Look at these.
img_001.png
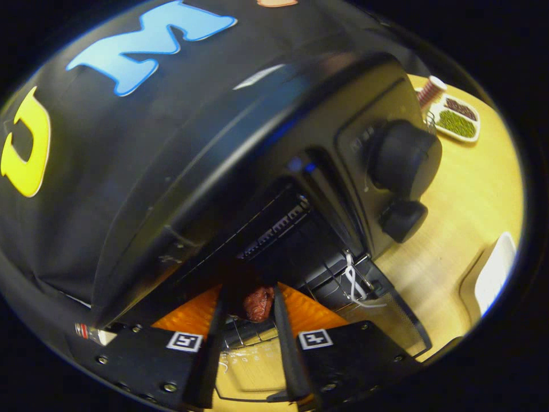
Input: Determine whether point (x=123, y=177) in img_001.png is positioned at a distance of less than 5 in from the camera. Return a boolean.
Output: False
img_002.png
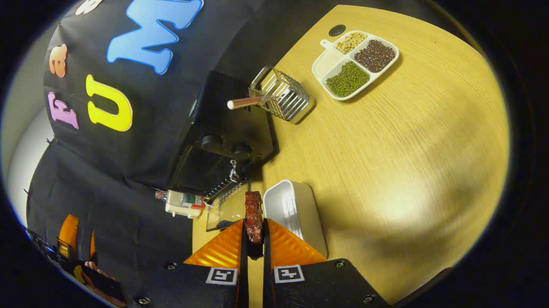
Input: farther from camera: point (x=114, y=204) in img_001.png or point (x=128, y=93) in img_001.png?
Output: Point (x=114, y=204) in img_001.png sits farther back.
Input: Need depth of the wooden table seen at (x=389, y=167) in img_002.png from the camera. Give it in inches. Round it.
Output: Looks like 7 in.
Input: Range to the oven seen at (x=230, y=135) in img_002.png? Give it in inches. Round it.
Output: The oven seen at (x=230, y=135) in img_002.png sits about 11 in away.
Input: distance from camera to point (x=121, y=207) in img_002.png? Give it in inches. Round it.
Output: Roughly 34 in from the viewpoint.
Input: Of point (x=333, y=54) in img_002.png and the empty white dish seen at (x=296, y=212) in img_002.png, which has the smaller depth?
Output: Pretty sure it's the empty white dish seen at (x=296, y=212) in img_002.png.
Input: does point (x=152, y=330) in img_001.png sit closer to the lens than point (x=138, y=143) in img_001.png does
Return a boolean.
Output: True
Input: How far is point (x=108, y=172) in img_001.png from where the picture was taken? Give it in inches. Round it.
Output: It's about 10 in away.
